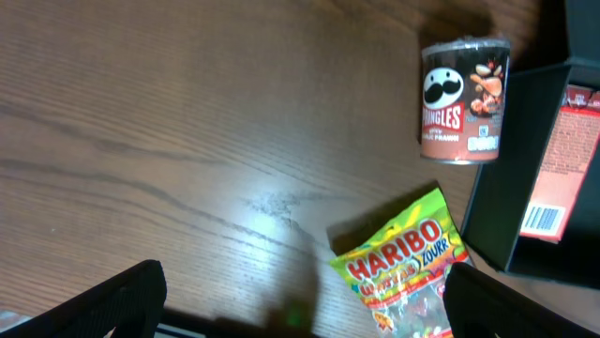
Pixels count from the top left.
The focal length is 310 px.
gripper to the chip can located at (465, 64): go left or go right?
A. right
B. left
A. right
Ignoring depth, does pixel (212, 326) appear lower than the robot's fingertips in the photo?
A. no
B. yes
B. yes
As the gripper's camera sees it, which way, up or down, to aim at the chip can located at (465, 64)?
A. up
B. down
A. up
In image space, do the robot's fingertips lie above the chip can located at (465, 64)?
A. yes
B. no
B. no
